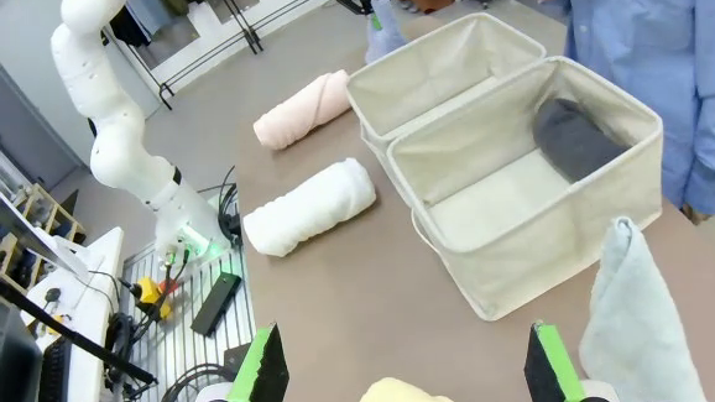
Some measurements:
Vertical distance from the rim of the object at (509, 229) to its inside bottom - 14 cm
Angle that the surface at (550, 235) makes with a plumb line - 2 degrees
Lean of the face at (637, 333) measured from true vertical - 23 degrees
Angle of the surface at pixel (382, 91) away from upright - 1 degree
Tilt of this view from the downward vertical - 49 degrees
